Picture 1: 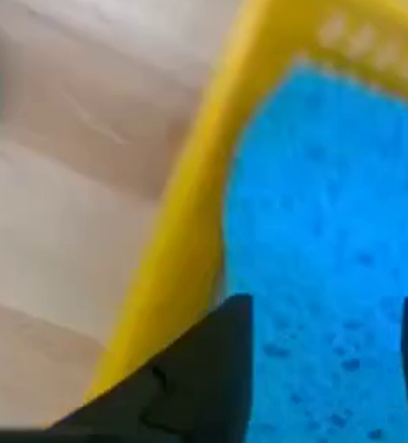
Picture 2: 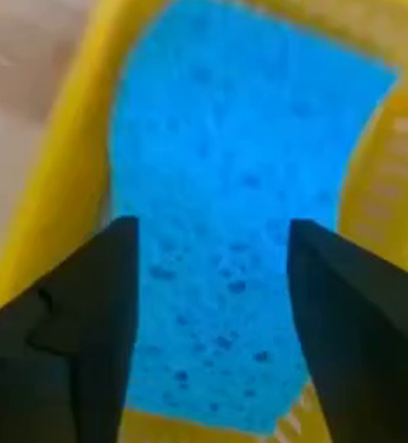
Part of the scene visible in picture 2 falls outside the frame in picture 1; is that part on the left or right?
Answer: right
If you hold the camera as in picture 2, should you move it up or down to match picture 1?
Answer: up
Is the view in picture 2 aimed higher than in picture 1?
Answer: no
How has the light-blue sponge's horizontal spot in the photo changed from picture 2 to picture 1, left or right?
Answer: right
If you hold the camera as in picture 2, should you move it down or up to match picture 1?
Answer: up
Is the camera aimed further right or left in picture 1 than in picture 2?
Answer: left
